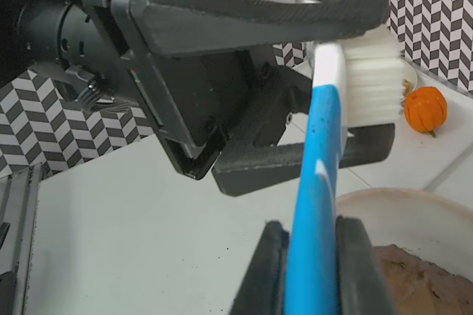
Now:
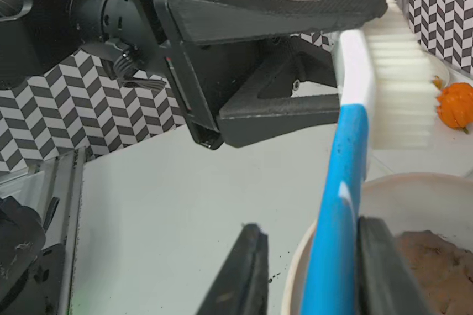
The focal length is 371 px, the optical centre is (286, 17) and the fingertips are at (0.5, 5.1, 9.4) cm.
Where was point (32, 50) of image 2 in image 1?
out of view
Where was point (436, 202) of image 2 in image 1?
[401, 216]
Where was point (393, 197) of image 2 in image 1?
[361, 211]
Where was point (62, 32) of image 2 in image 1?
[9, 52]
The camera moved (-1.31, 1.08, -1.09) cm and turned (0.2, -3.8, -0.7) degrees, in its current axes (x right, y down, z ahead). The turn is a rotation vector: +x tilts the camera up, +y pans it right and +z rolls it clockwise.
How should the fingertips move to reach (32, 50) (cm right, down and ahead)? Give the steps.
In image 1: out of view, so can't triangulate
Depth by eye ≈ 20.3 cm
Right of the camera = (x − centre x) × depth / focal length = (32 − 286) × 20.3 / 371 = -13.9 cm
Down from the camera = (y − centre y) × depth / focal length = (50 − 17) × 20.3 / 371 = 1.8 cm
Offset = (right, down, depth) − fingertips = (-13.9, 1.8, 20.3) − (0.5, 5.1, 9.4) = (-14.4, -3.3, 10.9) cm
Between the fingers? no
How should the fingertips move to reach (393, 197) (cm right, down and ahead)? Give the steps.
In image 1: (361, 211)
Lens distortion: small
With the camera's turn undone = (361, 211) rotated by (-0.2, 3.8, 0.7) degrees = (385, 217)
Shift in y = 217 − 197 = 20 px
Pixels from centre = 217 − 17 = 200 px
Depth = (focal length × move down − pixels from centre × move ahead) / shift = (371 × 1.08 − 200 × (-1.09)) / 20 = (400.68 − (-218)) / 20 = 618.68 / 20 = 30.9 cm
Right of the camera ≈ 8.8 cm
Down from the camera ≈ 13.9 cm
Offset = (right, down, depth) − fingertips = (8.8, 13.9, 30.9) − (0.5, 5.1, 9.4) = (8.3, 8.8, 21.5) cm
Between the fingers? no
